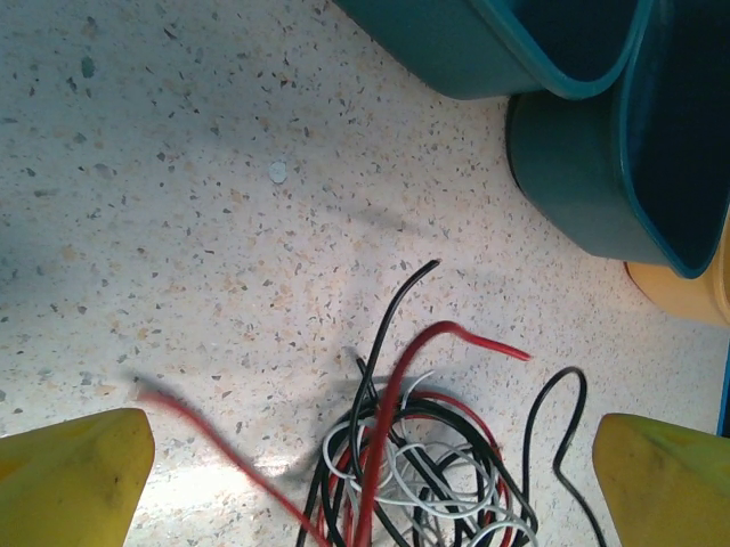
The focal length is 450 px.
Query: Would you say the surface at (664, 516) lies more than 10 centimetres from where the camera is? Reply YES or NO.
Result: NO
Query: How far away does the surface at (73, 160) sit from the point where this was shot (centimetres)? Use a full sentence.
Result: The surface at (73, 160) appears at a camera distance of 12 centimetres.
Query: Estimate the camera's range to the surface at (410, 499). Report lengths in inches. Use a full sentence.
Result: Along the camera's viewing axis, the surface at (410, 499) is 8 inches out.
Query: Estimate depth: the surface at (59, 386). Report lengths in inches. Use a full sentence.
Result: The surface at (59, 386) is at a depth of 5 inches.
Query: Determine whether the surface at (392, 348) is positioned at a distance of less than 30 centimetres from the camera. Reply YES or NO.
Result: YES
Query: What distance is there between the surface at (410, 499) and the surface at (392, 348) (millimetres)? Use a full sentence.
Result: The actual distance between the surface at (410, 499) and the surface at (392, 348) is close to 73 millimetres.
